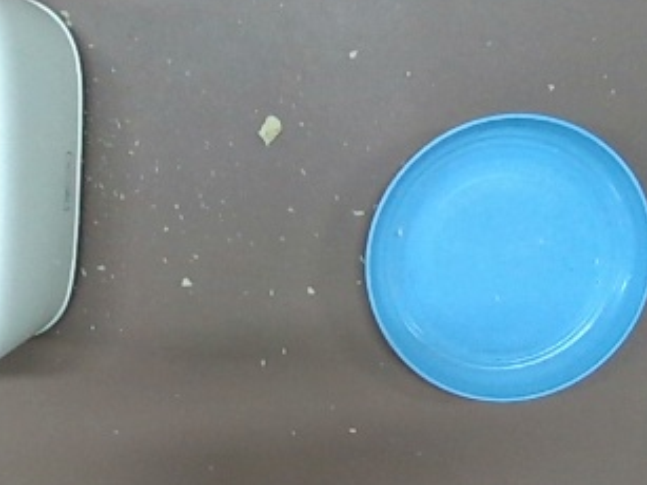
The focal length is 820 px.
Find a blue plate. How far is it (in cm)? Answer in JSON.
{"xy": [511, 241], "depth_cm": 57.1}
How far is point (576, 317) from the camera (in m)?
0.579
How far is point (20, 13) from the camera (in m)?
0.450
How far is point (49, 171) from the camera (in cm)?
49.0
